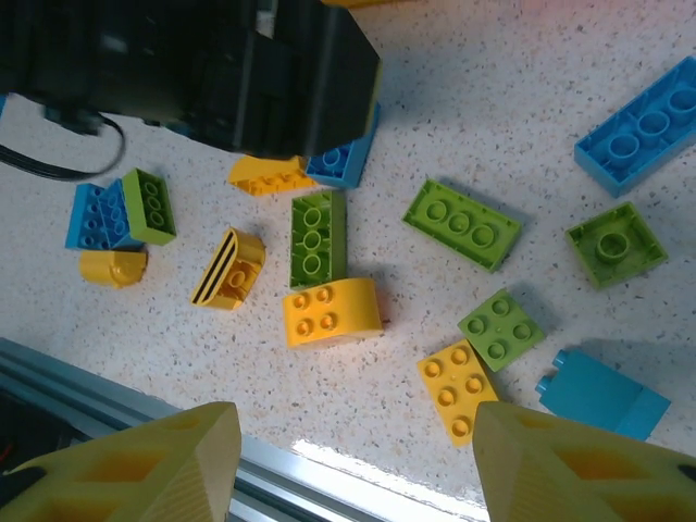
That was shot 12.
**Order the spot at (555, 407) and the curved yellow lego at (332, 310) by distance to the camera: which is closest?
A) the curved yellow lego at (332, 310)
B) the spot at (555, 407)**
B

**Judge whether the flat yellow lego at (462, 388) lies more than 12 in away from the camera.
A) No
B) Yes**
A

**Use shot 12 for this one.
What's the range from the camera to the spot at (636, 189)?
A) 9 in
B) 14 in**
A

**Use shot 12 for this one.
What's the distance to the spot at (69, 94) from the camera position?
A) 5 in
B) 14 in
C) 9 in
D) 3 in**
A

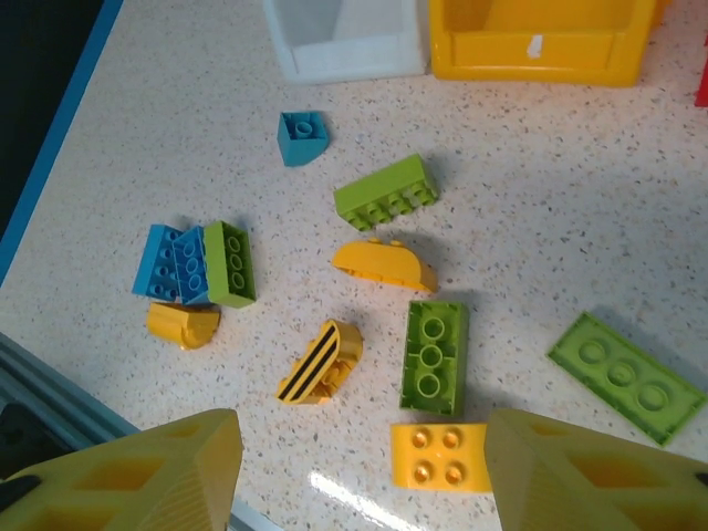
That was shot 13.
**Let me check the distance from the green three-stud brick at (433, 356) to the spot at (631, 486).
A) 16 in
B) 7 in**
B

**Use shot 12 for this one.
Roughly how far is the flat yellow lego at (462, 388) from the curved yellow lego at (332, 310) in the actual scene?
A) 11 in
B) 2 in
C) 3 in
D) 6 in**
C

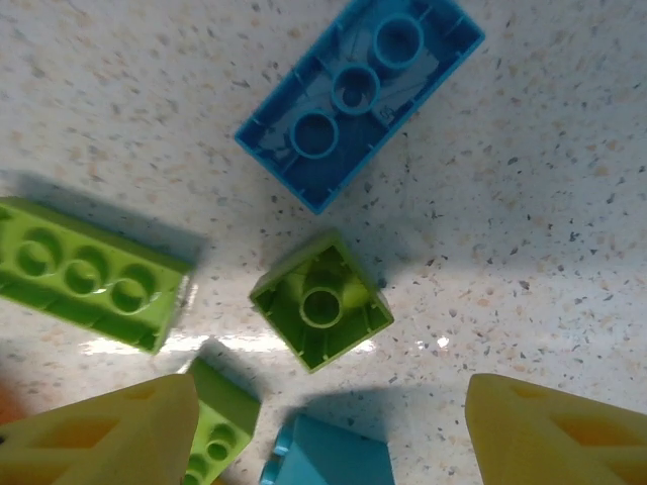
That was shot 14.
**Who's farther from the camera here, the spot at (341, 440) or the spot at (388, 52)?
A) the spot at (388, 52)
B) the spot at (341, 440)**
B

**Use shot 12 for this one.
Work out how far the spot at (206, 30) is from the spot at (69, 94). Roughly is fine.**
2 in

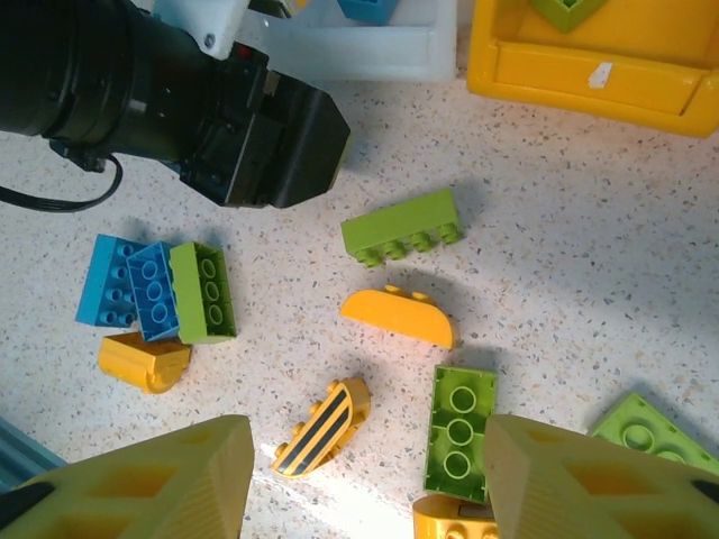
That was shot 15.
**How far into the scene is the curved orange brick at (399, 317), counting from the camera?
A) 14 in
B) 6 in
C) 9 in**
C

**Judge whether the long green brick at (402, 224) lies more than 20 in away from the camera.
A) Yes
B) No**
B

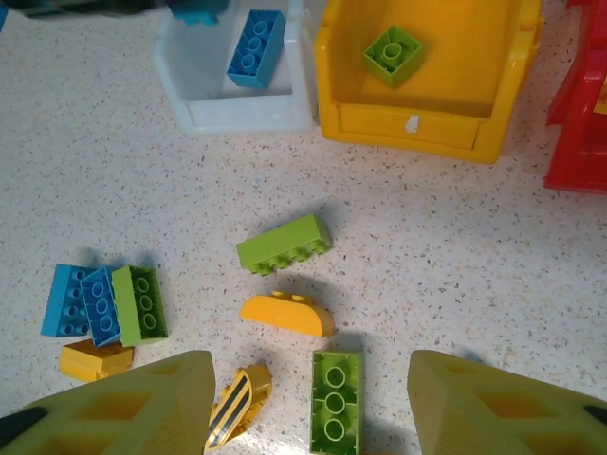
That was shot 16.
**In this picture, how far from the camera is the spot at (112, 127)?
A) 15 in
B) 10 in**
A

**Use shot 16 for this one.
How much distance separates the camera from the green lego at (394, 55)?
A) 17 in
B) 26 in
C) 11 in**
C

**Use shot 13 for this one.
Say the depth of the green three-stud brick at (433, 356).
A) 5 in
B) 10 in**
B

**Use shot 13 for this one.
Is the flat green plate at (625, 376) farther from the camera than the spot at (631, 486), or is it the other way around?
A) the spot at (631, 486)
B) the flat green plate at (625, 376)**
B

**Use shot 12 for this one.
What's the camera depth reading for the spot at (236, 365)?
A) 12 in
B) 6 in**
A

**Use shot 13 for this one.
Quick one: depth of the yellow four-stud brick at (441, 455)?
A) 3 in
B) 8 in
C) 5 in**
B

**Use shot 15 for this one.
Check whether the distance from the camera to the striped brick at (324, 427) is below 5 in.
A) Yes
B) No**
B

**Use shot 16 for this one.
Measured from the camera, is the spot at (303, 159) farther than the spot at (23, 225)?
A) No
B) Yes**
A

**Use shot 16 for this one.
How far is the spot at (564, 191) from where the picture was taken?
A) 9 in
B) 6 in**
A

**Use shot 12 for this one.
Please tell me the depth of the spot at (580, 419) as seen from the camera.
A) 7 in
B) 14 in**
A

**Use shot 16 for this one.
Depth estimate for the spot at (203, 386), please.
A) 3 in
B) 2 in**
A

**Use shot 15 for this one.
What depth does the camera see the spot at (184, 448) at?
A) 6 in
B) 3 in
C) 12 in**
B

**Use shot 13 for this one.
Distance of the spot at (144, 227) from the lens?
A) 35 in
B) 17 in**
B

